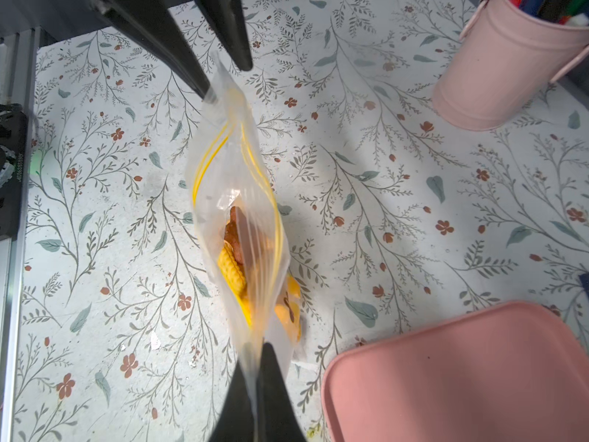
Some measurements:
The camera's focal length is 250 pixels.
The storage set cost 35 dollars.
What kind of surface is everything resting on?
It is a pale surface with a pattern of flowers and leaves.
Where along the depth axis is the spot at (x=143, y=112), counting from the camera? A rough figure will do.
Around 33 cm.
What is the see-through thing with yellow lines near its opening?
A clear zip-top plastic bag
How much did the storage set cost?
The storage set cost 35 dollars.
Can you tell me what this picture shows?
Dark gripper fingers are at a clear zip-top bag with yellow and brownish items inside, on a floral surface with a pink tray and a pink bucket nearby.
